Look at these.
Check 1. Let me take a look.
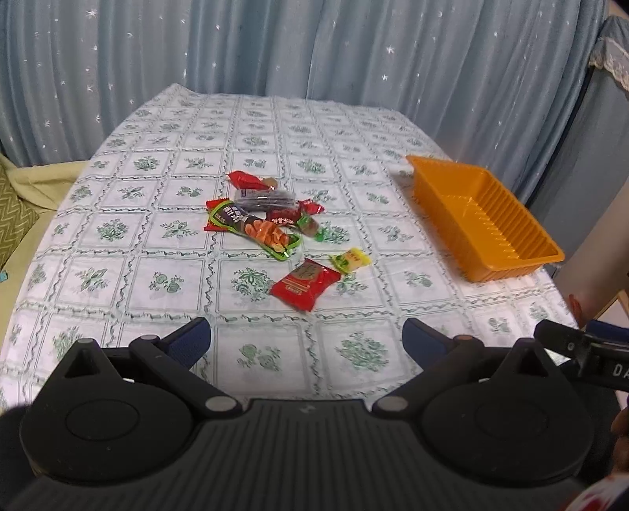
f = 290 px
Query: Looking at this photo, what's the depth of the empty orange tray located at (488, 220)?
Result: Roughly 49.7 cm
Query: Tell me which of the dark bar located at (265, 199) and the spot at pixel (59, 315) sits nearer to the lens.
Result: The spot at pixel (59, 315)
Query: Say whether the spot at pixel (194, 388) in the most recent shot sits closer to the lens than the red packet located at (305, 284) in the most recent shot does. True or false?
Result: True
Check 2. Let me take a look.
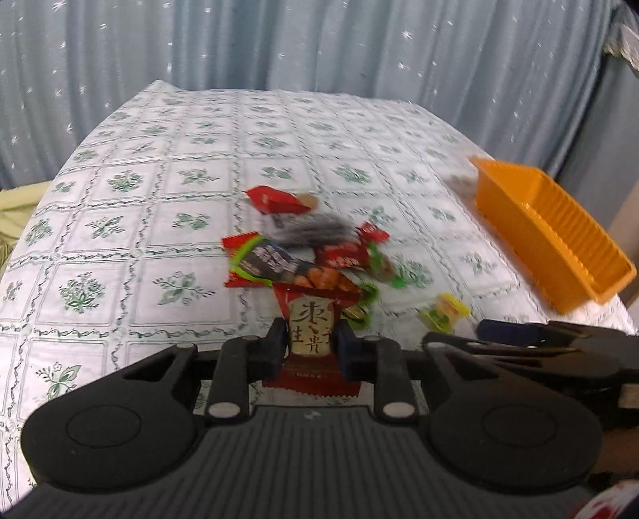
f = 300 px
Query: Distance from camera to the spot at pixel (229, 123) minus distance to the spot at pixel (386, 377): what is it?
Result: Roughly 39.6 cm
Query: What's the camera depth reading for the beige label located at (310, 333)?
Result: Roughly 13.7 cm
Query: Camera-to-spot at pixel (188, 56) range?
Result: Roughly 60.6 cm
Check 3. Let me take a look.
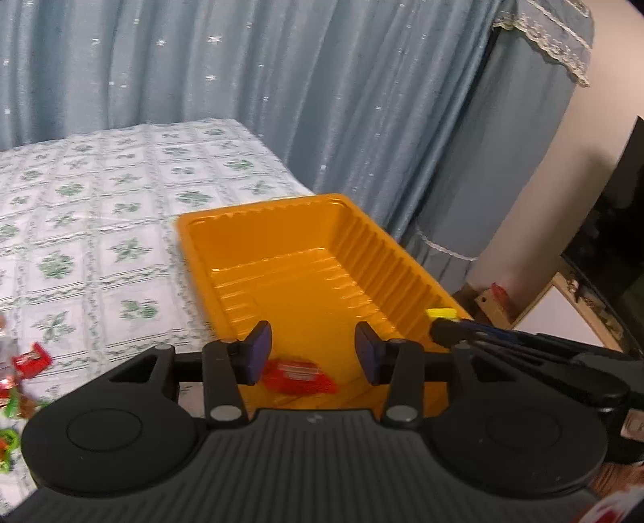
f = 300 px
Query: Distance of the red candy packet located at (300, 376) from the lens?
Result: Roughly 20.3 cm
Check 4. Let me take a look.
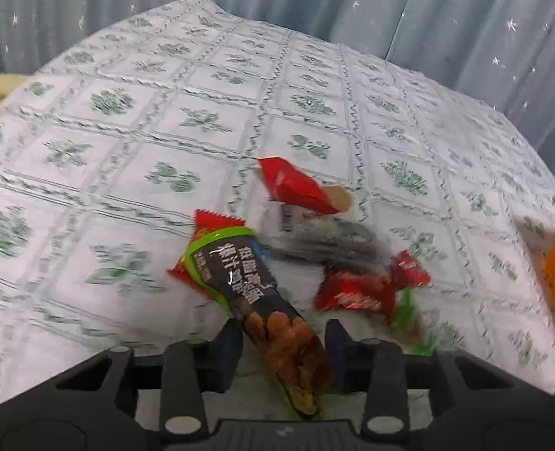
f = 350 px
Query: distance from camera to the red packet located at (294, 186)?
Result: Roughly 23.3 cm
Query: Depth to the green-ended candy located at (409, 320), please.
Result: Roughly 19.2 cm
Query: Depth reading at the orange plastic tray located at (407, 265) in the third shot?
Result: Roughly 30.8 cm
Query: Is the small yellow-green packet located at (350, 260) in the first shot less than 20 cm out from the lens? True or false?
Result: False
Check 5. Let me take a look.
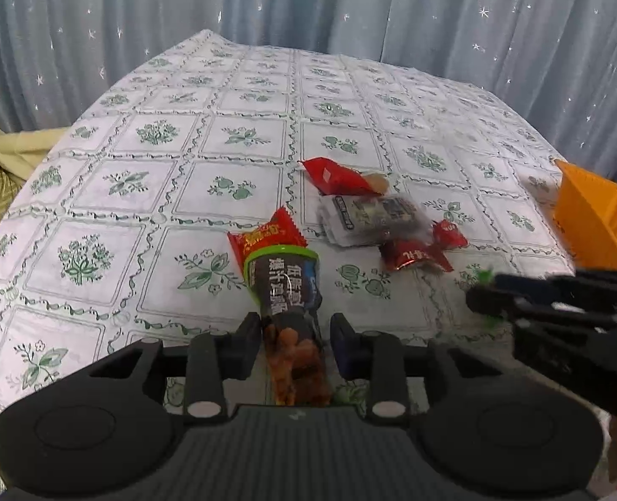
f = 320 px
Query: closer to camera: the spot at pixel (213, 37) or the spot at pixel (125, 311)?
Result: The spot at pixel (125, 311)
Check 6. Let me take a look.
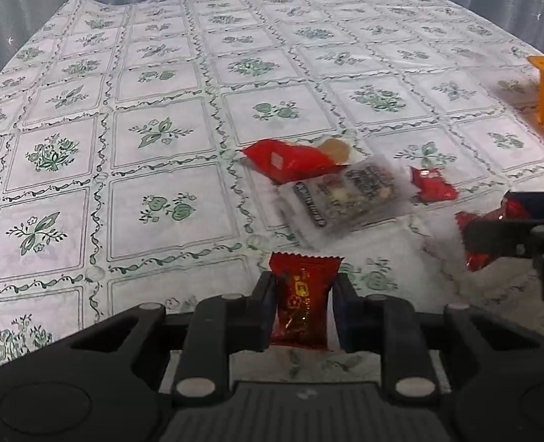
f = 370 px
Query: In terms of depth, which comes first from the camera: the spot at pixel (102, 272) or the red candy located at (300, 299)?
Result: The red candy located at (300, 299)
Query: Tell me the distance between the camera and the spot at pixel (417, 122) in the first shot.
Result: Roughly 102.7 cm
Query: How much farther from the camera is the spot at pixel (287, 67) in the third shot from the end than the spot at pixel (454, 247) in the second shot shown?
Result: 13.7 cm
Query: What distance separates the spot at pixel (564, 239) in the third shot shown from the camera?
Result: Roughly 103.0 cm
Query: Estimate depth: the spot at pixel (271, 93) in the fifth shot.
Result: Roughly 39.1 cm
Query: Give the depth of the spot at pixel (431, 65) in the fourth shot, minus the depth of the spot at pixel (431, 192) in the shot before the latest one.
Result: 40.8 cm
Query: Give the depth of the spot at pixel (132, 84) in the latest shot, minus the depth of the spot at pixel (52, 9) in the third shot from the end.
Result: -27.3 cm
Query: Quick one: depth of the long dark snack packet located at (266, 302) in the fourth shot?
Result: Roughly 15.9 cm
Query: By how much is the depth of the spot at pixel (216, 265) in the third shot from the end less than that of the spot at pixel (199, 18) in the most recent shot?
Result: 30.1 cm
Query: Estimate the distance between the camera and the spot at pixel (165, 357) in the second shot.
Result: Roughly 8.5 cm
